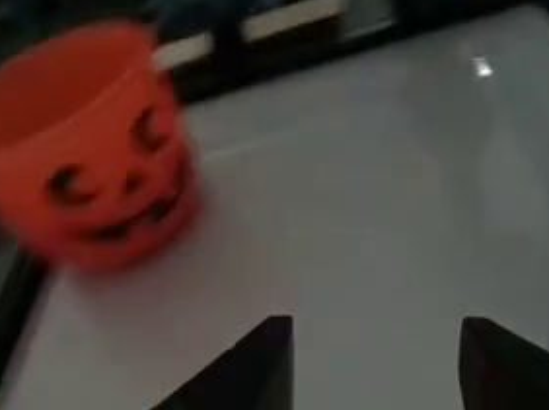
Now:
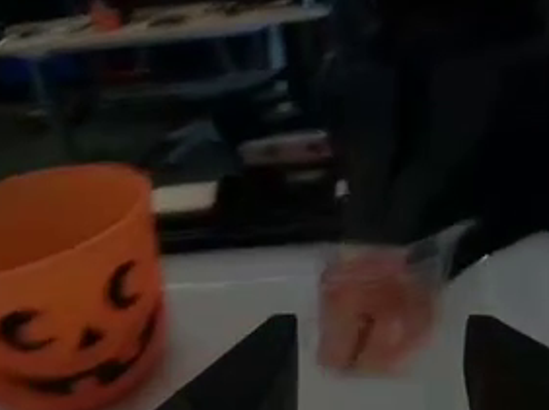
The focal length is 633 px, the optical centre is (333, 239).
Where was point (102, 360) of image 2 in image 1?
[150, 201]
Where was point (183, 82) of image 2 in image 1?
out of view
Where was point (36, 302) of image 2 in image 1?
[74, 157]
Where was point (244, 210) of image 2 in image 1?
[240, 50]
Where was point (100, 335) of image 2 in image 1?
[140, 179]
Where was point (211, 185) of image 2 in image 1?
[204, 35]
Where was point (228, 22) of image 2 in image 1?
out of view
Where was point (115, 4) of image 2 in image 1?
out of view
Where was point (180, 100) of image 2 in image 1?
out of view
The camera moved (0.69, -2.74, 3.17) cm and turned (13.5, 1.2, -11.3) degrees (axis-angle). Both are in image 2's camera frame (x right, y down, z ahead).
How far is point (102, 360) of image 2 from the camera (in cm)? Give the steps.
Match in image 1: (150, 201)
Lens distortion: small
Without the rotation = (150, 201) rotated by (-13.5, -1.2, 11.3) degrees = (131, 313)
Shift in y = 313 − 360 = -47 px
Pixels from centre = 313 − 239 = 74 px
Depth = (focal length × move down − pixels from centre × move ahead) ÷ shift = (633 × (-2.74) − 74 × 3.17) ÷ (-47) = (-1734.42 − 234.58) ÷ (-47) = -1969 ÷ (-47) = 41.9 cm
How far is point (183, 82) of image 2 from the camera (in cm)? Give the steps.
Match in image 1: out of view, so can't triangulate
Estimated depth ≈ 320.4 cm
